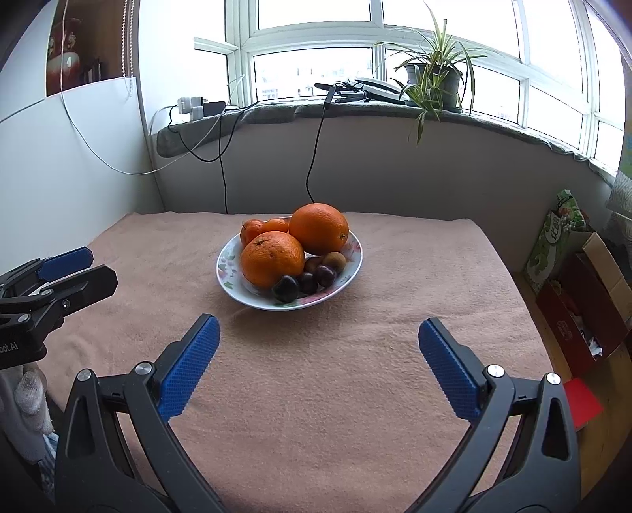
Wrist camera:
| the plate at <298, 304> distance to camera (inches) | 9.0 |
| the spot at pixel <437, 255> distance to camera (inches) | 12.6 |
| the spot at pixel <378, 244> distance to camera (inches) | 13.8 |
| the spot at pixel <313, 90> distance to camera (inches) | 43.5 |
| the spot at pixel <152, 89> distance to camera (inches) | 19.2 |
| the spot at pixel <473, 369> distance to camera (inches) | 2.5 |
